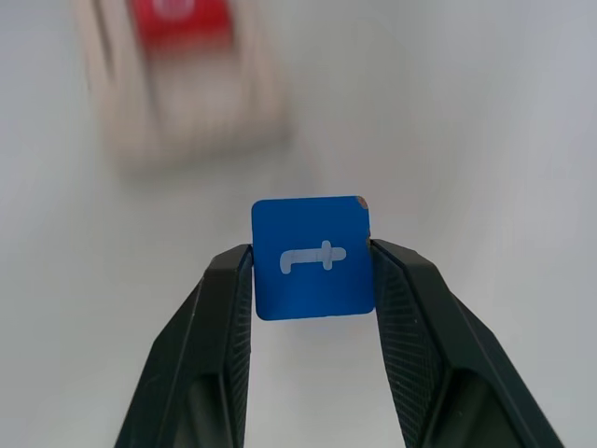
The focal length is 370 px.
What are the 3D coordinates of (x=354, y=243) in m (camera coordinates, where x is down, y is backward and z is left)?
(0.005, -0.099, -0.016)

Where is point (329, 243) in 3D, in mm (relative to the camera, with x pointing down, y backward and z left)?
(5, -98, -10)

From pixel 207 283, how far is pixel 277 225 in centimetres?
3.1

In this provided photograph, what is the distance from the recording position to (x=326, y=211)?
0.100 m

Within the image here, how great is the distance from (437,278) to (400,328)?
1.2cm

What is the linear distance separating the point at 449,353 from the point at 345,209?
0.163 feet

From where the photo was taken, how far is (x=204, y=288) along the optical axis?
0.236ft

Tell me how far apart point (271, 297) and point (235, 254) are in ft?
0.052

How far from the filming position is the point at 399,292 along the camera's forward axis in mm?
75

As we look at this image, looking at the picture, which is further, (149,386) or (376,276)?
(376,276)

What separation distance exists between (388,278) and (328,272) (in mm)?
18

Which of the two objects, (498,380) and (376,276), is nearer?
(498,380)

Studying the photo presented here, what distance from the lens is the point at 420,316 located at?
6.5 cm

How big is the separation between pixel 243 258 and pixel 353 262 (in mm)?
29

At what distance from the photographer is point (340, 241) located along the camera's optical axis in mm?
98

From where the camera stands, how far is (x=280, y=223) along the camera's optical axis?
0.324ft

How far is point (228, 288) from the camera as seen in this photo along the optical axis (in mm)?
72

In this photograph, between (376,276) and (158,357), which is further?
(376,276)

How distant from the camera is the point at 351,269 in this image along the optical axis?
97mm

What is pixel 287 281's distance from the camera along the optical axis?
96mm

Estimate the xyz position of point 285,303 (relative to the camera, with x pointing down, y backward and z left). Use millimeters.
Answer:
(21, -96, 2)
